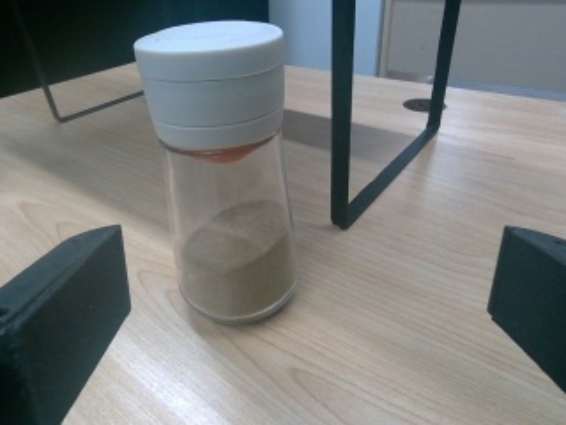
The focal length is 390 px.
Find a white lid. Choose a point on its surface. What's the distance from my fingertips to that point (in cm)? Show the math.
Where the fingertips would meet: pixel (303, 234), depth: about 11.2 cm
White lid: pixel (209, 64), depth: about 12.4 cm
Forward = object depth - fingertip depth = 12.4 - 11.2 = 1.2 cm
Right of the fingertips: about -2.9 cm
Down from the fingertips: about -5.4 cm
Total distance = sqrt(forward^2 + right^2 + down^2) = sqrt(1.2^2 + (-2.9)^2 + (-5.4)^2) = 6.2 cm
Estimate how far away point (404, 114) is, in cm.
42.0
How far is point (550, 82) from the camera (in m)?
1.203
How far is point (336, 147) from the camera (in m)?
0.222
